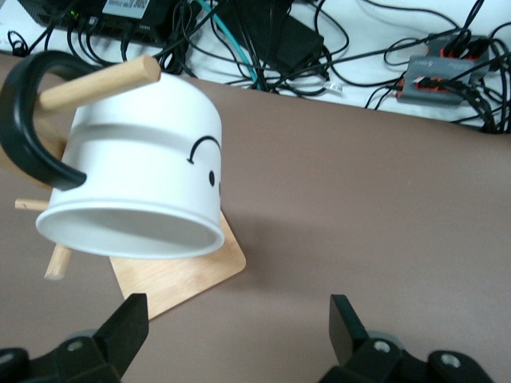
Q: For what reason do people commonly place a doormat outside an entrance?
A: It allows people to wipe dirt and moisture from their shoes before entering.
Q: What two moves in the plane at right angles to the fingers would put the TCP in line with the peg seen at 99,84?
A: Correction is 2.0 inches left and 4.2 inches up.
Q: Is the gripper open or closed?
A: Open
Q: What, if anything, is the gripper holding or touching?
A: Nothing
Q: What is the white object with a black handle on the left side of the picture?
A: A mug
